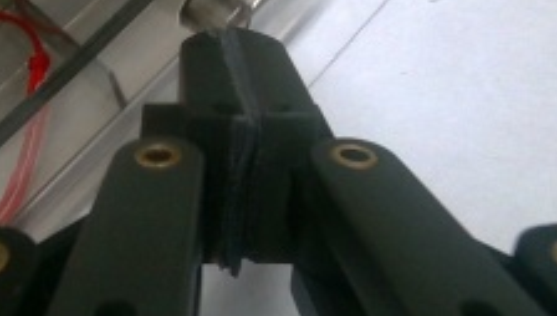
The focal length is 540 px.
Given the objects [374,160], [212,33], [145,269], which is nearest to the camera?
[145,269]

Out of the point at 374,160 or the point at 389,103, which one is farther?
the point at 389,103

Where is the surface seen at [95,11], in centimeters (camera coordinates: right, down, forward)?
(-4.3, -3.5, 12.2)

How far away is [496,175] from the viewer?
11.9cm

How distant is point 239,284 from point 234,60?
0.04m

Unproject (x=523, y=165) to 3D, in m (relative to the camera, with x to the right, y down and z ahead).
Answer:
(0.049, 0.001, 0.121)

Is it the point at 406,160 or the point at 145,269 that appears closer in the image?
the point at 145,269

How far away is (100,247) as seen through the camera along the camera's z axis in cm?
6.0

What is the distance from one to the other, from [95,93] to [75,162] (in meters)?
0.02

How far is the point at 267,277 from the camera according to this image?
0.11 metres

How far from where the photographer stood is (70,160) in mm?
109

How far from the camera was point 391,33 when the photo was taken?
0.416ft

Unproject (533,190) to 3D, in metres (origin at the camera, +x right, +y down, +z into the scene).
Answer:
(0.051, 0.006, 0.119)

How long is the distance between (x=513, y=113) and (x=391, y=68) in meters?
0.03

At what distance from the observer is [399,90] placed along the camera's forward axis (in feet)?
0.40

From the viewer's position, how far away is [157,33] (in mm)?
120

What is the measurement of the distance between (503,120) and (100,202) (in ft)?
0.30

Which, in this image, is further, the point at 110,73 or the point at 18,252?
the point at 110,73

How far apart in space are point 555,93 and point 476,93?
17 millimetres

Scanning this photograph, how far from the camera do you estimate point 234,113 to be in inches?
3.24

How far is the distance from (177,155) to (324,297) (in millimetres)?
30

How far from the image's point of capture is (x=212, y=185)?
85 millimetres

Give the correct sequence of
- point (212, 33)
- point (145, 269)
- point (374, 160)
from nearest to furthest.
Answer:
point (145, 269) → point (374, 160) → point (212, 33)
